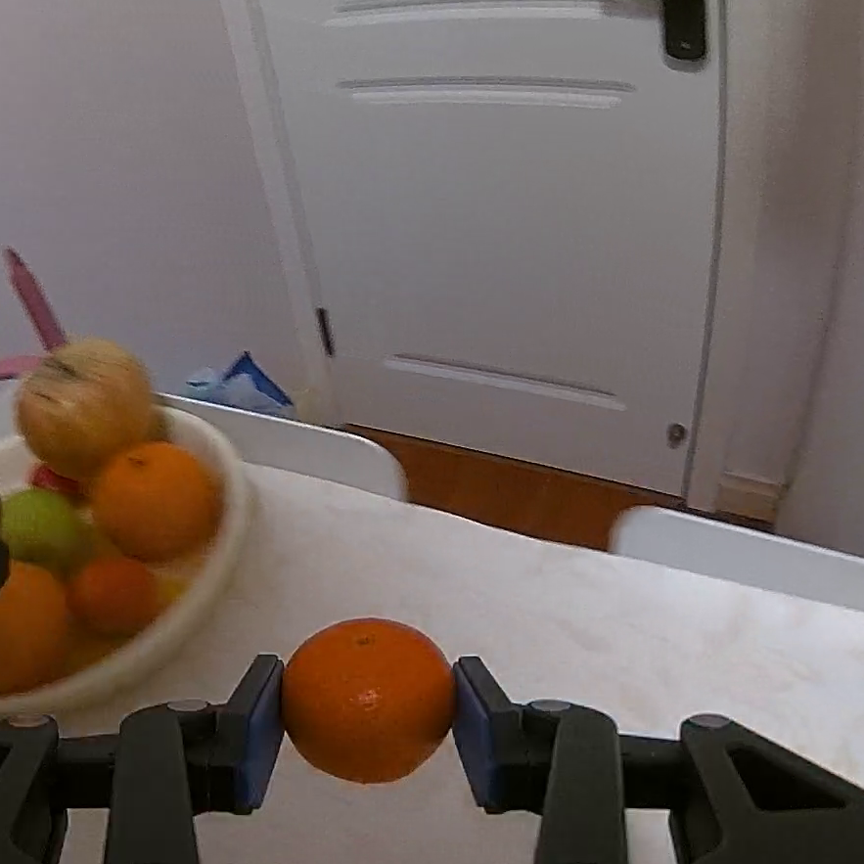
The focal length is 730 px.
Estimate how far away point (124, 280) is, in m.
1.070
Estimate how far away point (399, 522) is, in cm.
33.7
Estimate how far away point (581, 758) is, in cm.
8.1
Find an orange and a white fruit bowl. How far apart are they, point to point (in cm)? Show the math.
Orange: at (366, 692), depth ≈ 12.2 cm
White fruit bowl: at (159, 639), depth ≈ 27.1 cm
Offset across the image ≈ 8.1 cm
Depth offset = 27.1 - 12.2 = 14.9 cm
Distance = sqrt(offset across the image^2 + depth offset^2) = sqrt(8.1^2 + 14.9^2) = 17.0 cm
